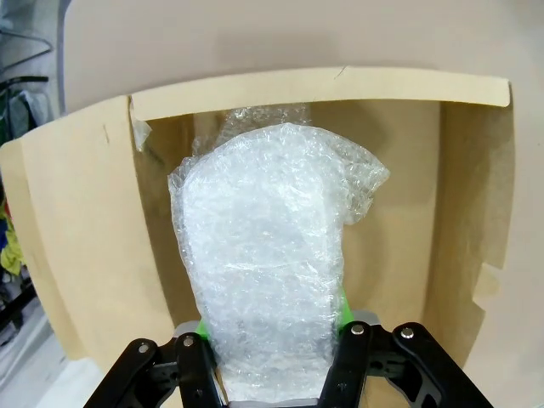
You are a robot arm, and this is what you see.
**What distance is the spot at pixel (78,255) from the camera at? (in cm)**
About 17.4 centimeters

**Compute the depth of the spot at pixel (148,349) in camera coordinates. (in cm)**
About 9.6 centimeters

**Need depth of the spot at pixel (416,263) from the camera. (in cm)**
About 23.3 centimeters

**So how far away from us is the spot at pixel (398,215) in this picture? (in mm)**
About 221 millimeters

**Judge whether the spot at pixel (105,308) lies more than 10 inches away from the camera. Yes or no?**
No

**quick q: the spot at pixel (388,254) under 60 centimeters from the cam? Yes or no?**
Yes

